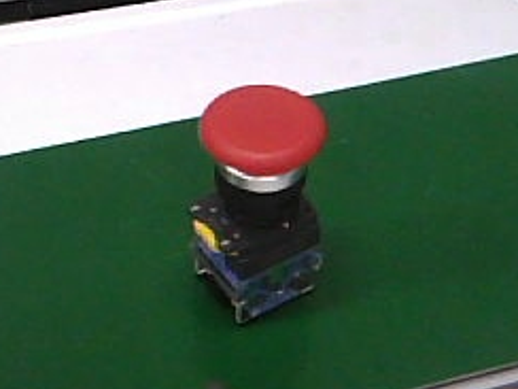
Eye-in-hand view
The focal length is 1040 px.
The estimated width of the red button is 1.4 inches.
Along the camera's viewing axis, the red button is 11.9 inches out.
